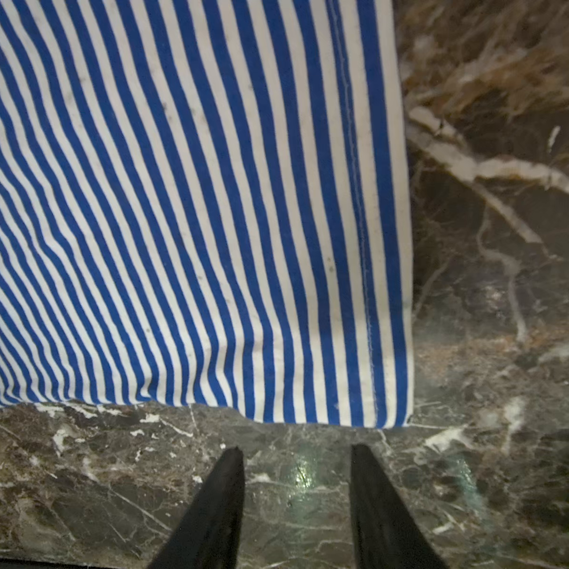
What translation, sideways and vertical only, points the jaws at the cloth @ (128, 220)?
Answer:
Left by 0.07 metres / up by 0.05 metres
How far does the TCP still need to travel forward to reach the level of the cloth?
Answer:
0.07 metres
